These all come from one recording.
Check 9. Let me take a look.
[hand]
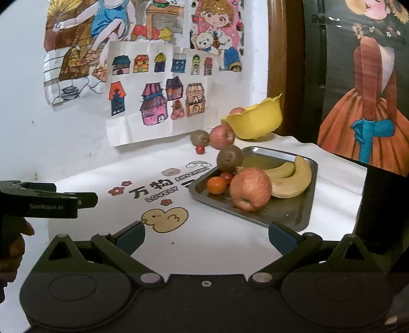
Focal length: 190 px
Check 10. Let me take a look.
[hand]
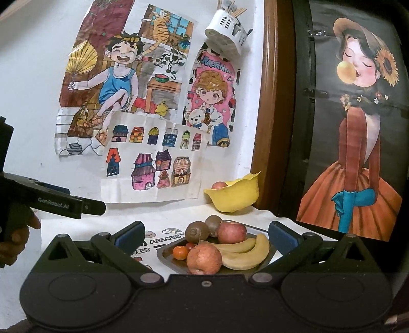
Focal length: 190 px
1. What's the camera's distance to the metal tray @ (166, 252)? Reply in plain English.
Depth: 15.1 inches.
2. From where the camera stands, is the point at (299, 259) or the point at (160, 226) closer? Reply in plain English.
Looks like the point at (299, 259).
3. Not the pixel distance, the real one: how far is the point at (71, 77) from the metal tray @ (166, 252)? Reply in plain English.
They're about 19.3 inches apart.
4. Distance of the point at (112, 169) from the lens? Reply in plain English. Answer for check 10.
That's 19.6 inches.
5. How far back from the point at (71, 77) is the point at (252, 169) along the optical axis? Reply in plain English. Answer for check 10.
Roughly 18.8 inches farther from the camera.
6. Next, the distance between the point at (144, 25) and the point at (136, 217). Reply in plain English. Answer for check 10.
Roughly 23.7 inches.
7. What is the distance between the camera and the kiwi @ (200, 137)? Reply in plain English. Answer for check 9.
About 21.3 inches from the camera.
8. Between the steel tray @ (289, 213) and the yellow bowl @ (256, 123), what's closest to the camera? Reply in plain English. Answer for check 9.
The closer one is the steel tray.
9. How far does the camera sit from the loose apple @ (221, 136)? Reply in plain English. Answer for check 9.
Looks like 20.1 inches.
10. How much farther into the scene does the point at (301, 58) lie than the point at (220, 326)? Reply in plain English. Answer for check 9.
25.0 inches more distance.
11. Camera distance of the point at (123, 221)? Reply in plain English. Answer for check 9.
The point at (123, 221) sits about 10.4 inches away.
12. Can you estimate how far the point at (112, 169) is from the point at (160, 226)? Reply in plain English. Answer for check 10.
Straight line: 8.4 inches.
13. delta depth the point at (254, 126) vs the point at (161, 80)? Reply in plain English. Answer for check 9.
Looks like 3.9 inches.
